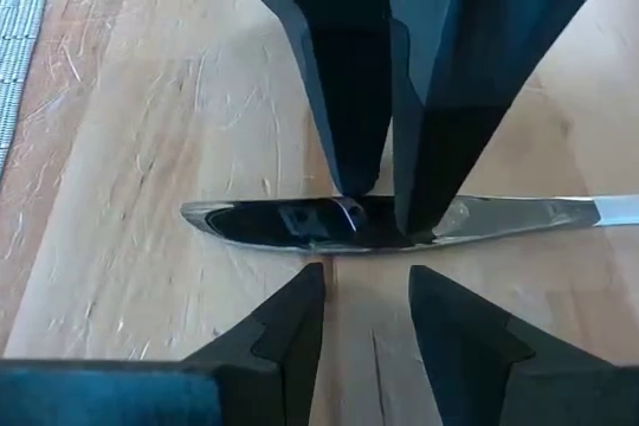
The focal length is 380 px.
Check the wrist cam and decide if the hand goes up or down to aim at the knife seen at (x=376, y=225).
That's a move up.
